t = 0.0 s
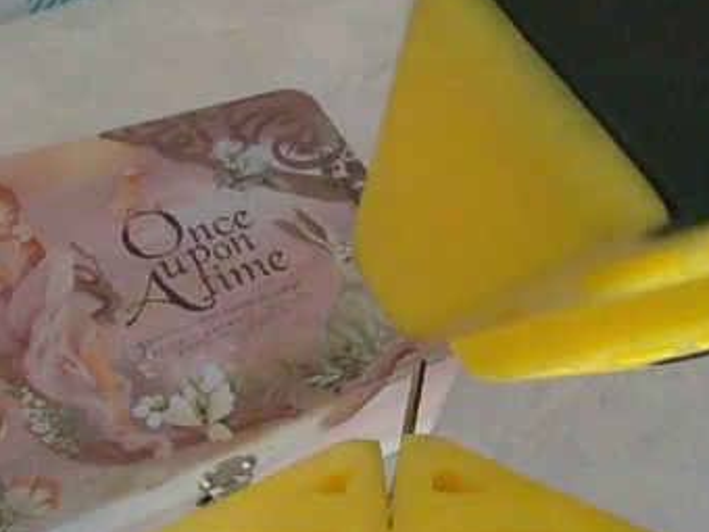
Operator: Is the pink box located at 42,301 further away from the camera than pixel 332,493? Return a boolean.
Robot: True
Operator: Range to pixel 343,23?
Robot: 62.5 centimetres.
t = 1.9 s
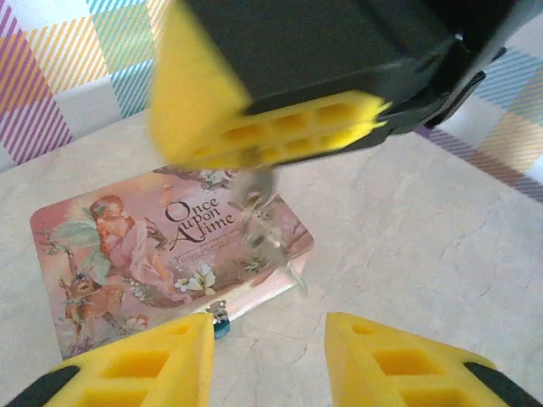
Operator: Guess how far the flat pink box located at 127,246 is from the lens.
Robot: 32.4 centimetres.
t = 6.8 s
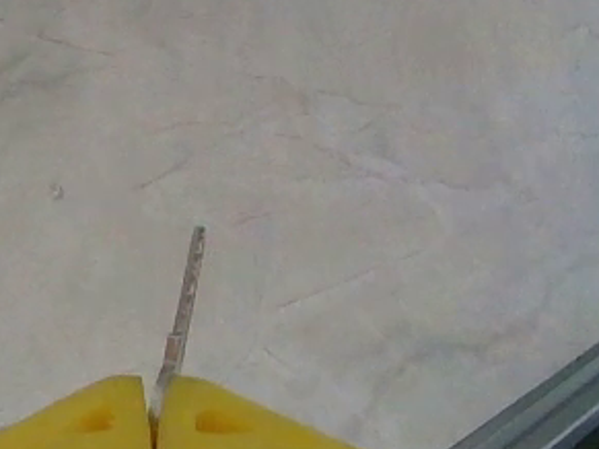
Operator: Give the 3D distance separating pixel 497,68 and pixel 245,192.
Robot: 20.0 centimetres.
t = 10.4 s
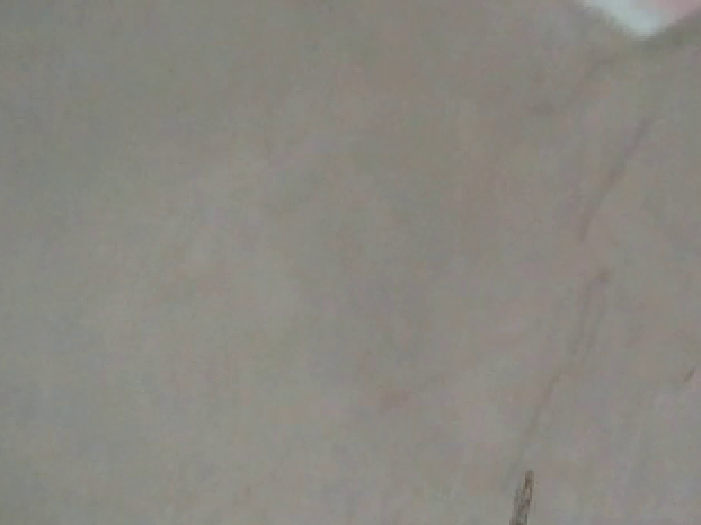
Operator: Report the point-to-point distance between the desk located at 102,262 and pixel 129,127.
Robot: 3.7 centimetres.
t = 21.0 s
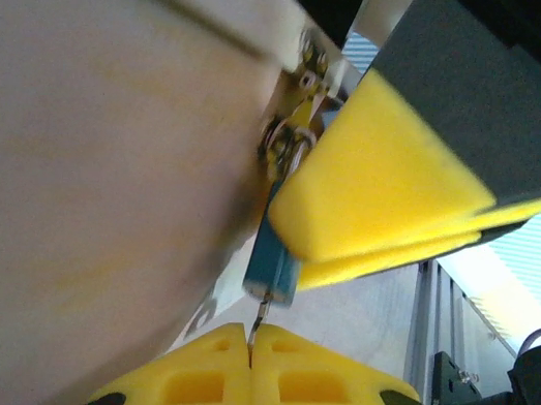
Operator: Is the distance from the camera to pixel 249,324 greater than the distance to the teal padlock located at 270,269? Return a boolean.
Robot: True
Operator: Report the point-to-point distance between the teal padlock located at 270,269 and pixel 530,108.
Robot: 6.6 centimetres.
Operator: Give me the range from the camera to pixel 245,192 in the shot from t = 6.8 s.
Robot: 33.0 centimetres.
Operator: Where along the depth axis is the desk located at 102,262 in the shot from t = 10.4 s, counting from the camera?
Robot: 23.8 centimetres.
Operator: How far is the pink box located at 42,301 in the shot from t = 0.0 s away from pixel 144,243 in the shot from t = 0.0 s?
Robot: 4.9 centimetres.
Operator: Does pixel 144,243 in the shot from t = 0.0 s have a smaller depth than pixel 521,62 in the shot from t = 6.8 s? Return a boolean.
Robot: True
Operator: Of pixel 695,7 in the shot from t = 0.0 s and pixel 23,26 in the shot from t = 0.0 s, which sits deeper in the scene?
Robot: Pixel 23,26 in the shot from t = 0.0 s.
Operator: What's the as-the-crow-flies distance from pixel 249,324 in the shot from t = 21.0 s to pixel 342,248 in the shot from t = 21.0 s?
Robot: 21.9 centimetres.
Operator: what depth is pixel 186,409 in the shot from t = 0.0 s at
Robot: 31.6 centimetres.
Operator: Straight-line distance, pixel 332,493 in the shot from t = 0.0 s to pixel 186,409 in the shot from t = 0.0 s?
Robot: 24.5 centimetres.
